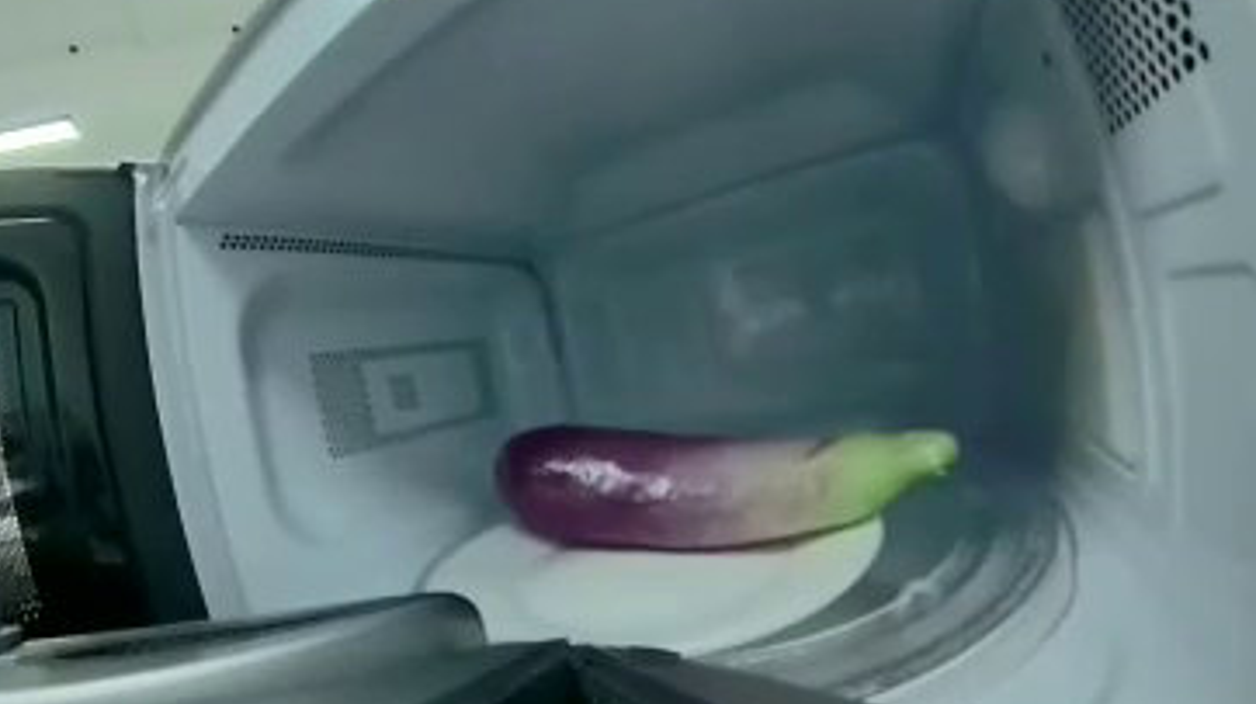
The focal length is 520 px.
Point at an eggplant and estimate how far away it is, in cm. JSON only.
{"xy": [577, 487], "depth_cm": 18.0}
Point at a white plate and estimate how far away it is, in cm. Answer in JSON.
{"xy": [584, 587], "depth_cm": 15.7}
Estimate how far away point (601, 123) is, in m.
0.20
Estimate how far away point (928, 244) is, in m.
0.25
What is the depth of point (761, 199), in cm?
29.4
